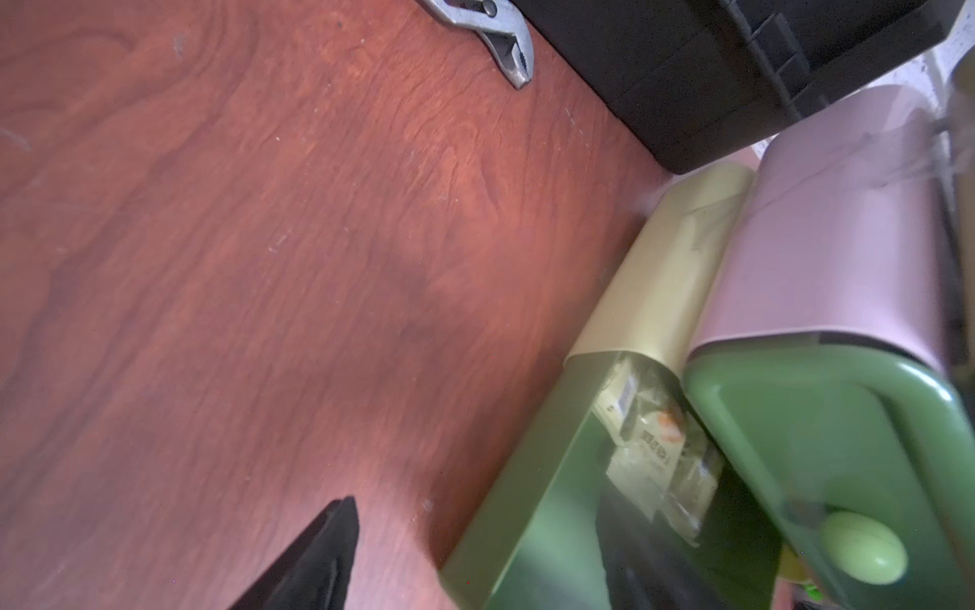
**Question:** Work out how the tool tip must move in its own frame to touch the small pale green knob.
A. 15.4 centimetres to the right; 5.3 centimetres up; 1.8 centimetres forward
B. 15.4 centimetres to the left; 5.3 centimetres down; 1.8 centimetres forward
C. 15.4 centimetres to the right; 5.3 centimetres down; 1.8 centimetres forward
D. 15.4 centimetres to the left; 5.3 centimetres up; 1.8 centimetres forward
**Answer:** C

